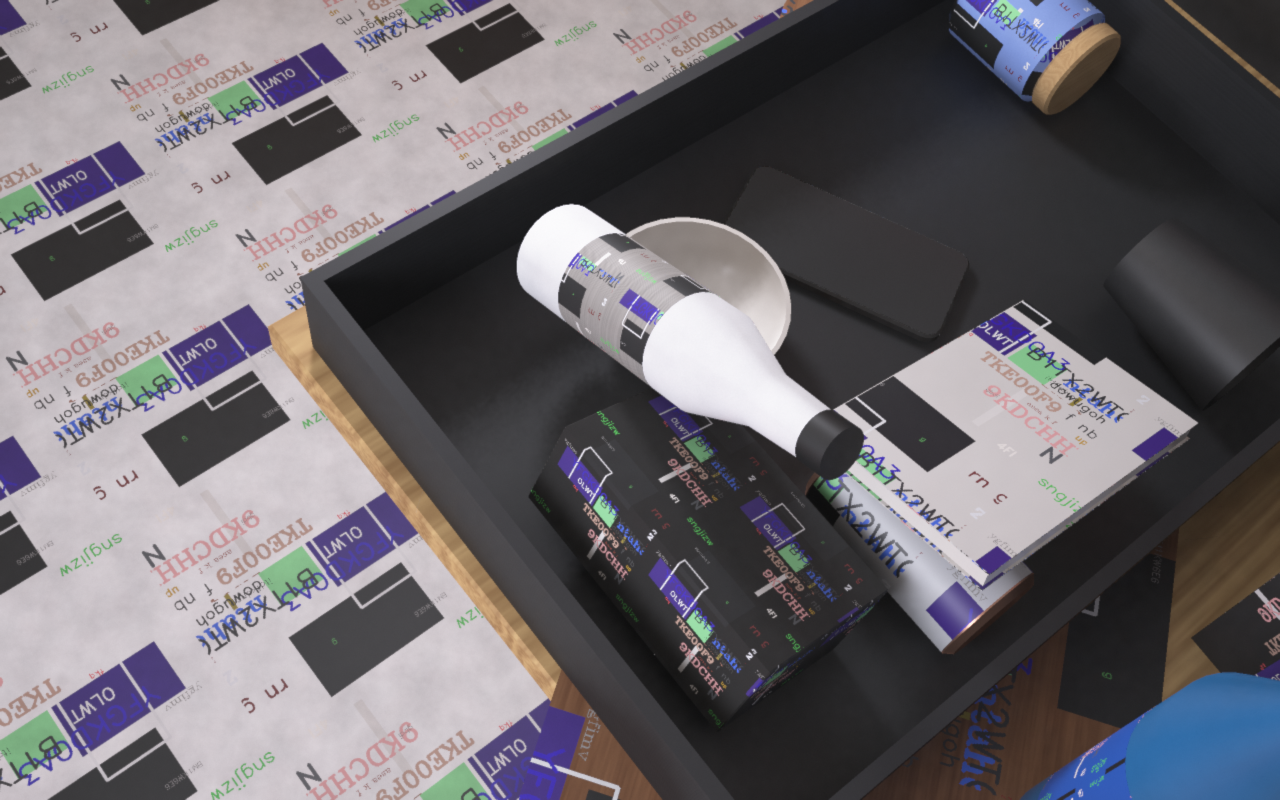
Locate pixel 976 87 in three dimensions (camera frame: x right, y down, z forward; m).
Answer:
(0.241, -0.223, 0.988)

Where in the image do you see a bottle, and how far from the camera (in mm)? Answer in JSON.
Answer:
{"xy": [677, 336], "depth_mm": 702}

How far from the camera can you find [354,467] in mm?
1821

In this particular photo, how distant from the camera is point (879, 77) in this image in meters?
0.982

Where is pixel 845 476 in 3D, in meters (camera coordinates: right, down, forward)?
(0.113, 0.042, 0.758)

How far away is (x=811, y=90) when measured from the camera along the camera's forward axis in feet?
3.178

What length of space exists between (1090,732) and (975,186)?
37.5 centimetres

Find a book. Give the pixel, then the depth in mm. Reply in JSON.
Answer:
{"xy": [1007, 440], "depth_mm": 751}

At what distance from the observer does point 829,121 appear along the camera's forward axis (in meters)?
0.957

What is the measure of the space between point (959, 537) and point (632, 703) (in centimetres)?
18.4

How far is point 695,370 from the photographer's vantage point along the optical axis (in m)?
0.696

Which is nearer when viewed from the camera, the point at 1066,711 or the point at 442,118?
the point at 1066,711

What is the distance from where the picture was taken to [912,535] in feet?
2.433

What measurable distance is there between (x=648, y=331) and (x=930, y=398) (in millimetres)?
170

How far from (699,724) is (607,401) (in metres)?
0.201

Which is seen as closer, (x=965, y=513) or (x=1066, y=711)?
(x=965, y=513)

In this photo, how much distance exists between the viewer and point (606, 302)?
0.736 m

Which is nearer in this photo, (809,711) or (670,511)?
(670,511)

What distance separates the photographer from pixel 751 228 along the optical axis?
89.4 centimetres
